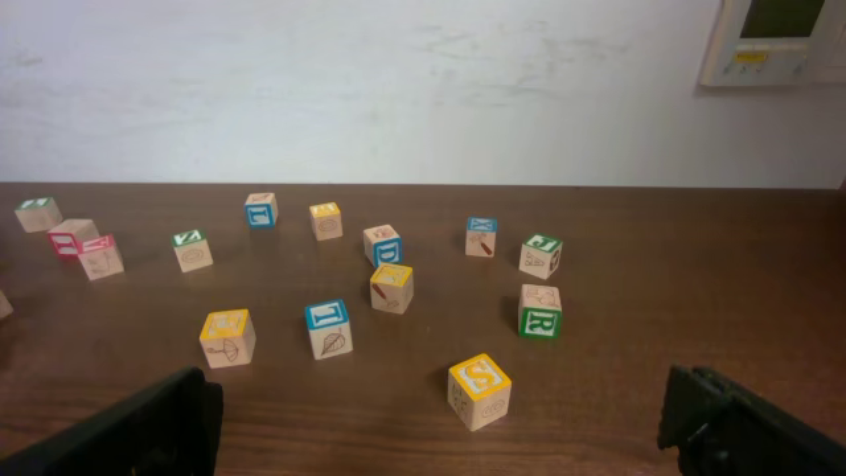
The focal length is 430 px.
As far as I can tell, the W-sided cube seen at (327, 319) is 319 mm from the camera.
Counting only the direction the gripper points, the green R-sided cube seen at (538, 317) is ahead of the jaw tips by 209 mm.
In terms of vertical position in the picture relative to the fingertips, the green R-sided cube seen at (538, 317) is further up.
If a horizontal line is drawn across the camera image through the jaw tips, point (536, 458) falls below it.
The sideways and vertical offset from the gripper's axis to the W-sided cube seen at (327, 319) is 70 mm left and 118 mm down.
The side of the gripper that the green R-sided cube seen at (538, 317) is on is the right.
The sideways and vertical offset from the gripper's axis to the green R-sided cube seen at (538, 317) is 92 mm right and 127 mm down.
